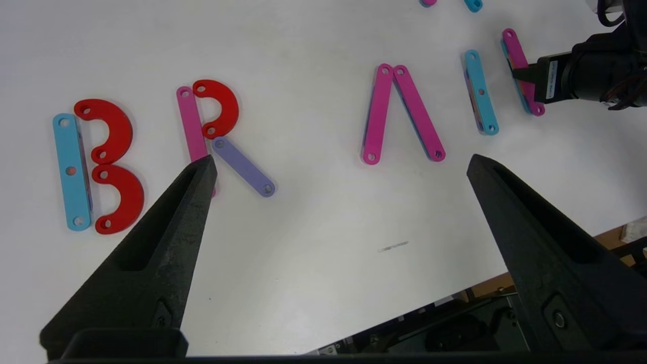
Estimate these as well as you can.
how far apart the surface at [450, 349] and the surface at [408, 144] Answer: 279 millimetres
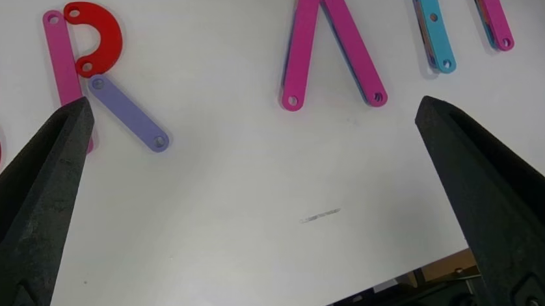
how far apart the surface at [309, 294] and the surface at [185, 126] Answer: 182 millimetres
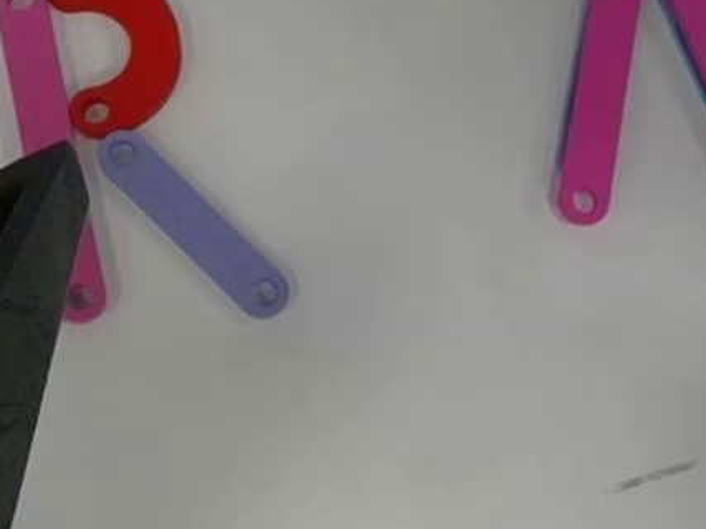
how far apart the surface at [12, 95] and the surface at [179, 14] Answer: 69 millimetres
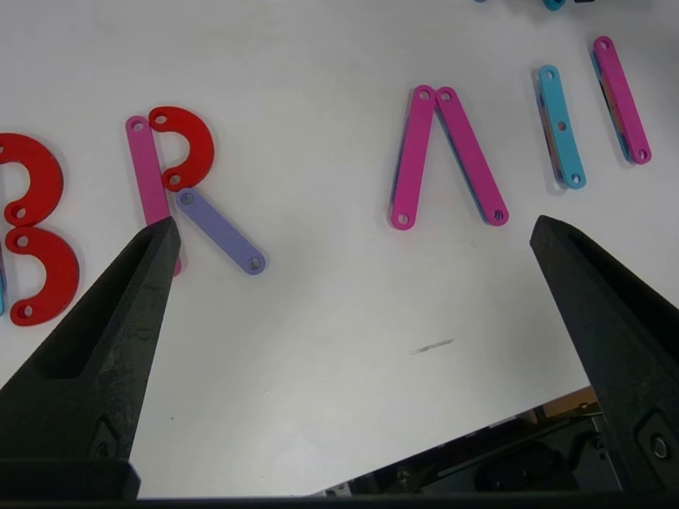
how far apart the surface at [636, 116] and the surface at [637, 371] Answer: 450 millimetres
